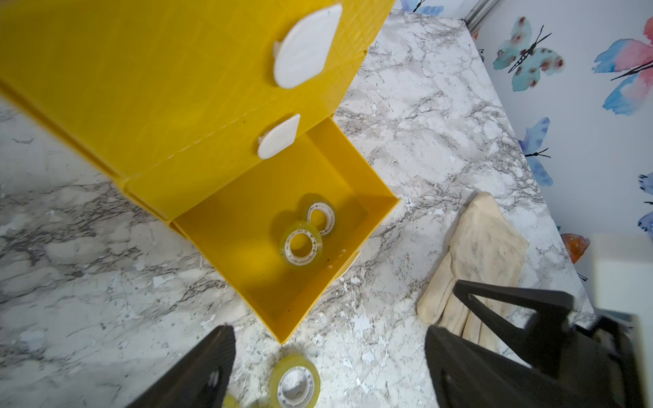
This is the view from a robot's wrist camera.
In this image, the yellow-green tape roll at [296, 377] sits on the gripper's left.
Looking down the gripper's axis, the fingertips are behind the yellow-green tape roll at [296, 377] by 3.0 inches.
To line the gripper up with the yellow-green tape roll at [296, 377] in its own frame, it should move 1.4 inches left and 6.5 inches down.
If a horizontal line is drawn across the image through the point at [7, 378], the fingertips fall above it.
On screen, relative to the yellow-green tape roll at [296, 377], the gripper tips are higher.
